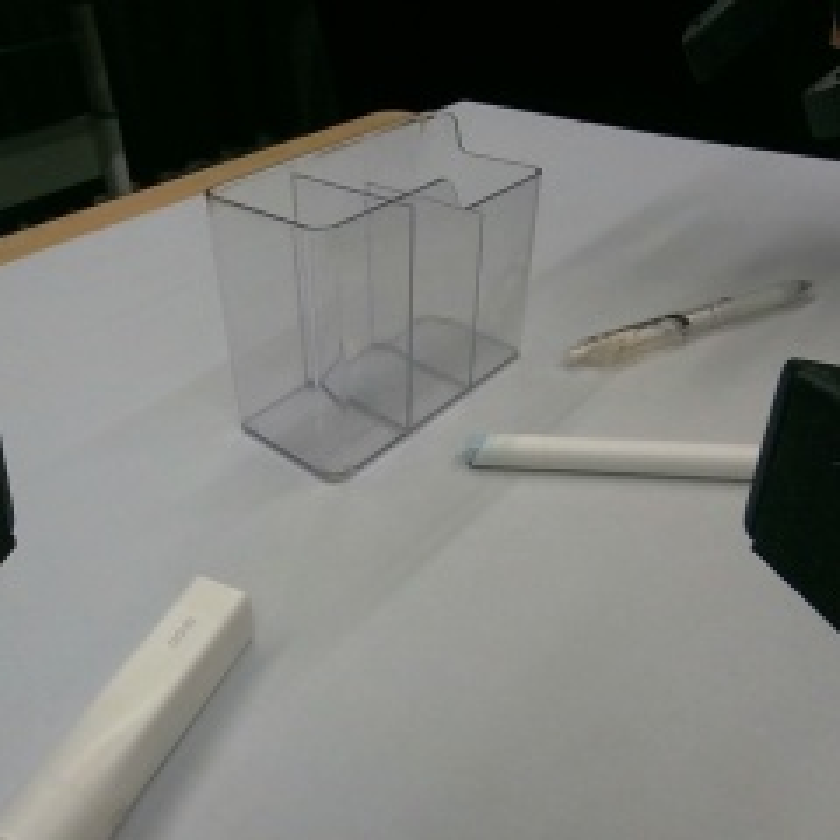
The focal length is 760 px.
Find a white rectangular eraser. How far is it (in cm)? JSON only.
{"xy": [71, 806], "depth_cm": 17.1}
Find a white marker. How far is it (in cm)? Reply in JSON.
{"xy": [722, 463], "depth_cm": 27.3}
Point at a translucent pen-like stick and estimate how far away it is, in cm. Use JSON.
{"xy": [628, 341], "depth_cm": 34.4}
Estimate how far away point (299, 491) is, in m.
0.288
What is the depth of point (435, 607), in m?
0.239
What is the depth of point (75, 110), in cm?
177.1
